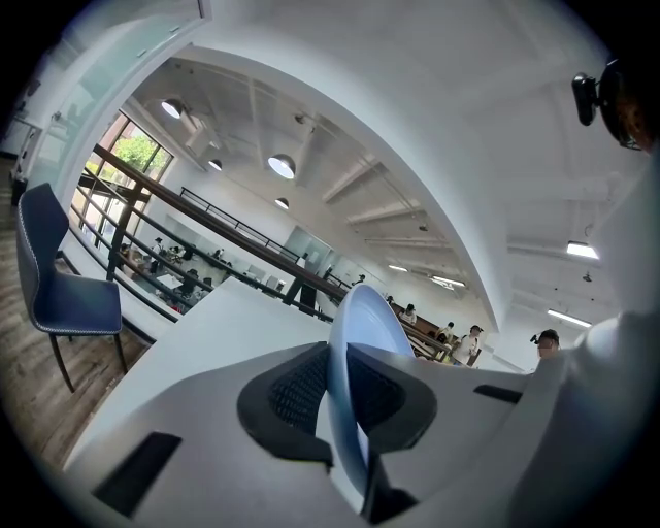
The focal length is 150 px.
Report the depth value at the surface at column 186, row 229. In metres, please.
Roughly 5.32 meters.
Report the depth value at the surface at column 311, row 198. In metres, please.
Roughly 6.42 meters.
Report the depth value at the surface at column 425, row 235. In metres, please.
Roughly 4.69 meters.
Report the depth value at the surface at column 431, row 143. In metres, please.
Roughly 1.34 meters.
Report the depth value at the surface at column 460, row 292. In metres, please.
Roughly 4.96 meters.
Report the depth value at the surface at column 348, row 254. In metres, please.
Roughly 7.29 meters.
